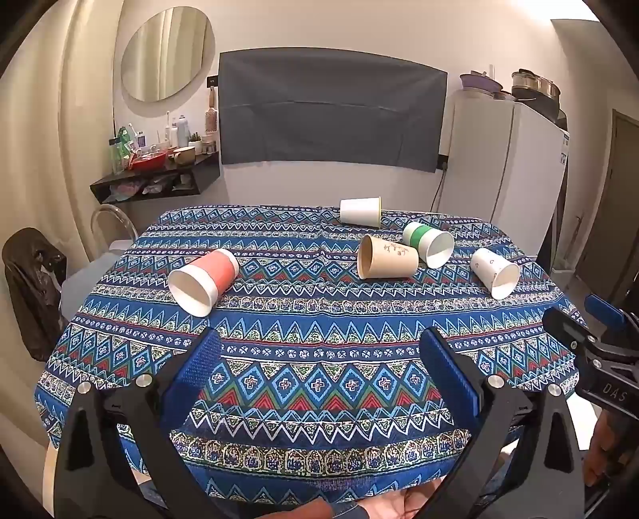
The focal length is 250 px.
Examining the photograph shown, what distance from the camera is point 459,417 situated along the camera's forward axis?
0.210ft

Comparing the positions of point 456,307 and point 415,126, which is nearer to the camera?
point 456,307

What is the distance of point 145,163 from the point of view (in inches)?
33.52

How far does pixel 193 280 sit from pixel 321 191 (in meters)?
1.067

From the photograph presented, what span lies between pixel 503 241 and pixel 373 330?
522 millimetres

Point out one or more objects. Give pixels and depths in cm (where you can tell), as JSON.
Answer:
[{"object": "red cup", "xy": [204, 280], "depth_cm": 28.1}, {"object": "cluttered black shelf", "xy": [156, 176], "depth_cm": 90.0}, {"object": "clear chair", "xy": [111, 228]}, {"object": "brown cup", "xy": [385, 261], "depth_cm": 36.3}, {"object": "green-banded cup", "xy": [426, 243], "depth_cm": 41.1}, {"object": "white printed cup", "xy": [496, 270], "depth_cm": 33.9}]

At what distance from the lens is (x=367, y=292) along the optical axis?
36.7cm

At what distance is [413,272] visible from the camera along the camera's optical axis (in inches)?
15.00

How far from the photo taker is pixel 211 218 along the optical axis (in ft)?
1.848

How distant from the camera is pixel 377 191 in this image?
1287 mm

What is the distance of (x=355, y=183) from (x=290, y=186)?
0.345m

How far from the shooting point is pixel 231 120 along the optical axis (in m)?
1.023

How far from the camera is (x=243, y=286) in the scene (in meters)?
0.365

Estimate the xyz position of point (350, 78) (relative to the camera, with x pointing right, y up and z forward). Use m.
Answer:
(0.154, 0.871, 0.941)

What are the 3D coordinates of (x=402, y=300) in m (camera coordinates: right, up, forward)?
(0.128, -0.061, 0.357)

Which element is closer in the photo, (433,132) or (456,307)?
(456,307)

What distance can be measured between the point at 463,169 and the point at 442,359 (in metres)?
1.306

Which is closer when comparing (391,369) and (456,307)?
(391,369)
